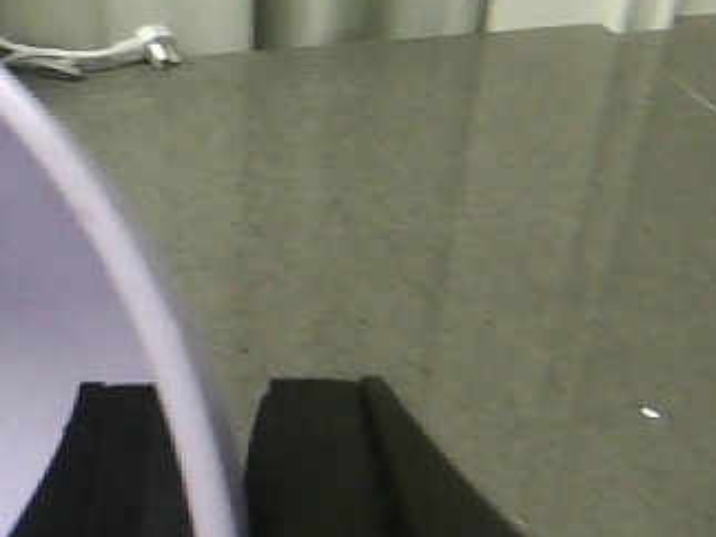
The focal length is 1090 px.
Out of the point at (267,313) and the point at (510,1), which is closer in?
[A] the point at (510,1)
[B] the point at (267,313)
[B]
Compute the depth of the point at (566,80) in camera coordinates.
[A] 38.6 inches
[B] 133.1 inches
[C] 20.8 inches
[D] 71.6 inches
[A]
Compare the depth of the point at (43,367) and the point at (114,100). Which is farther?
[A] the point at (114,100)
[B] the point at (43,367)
[A]
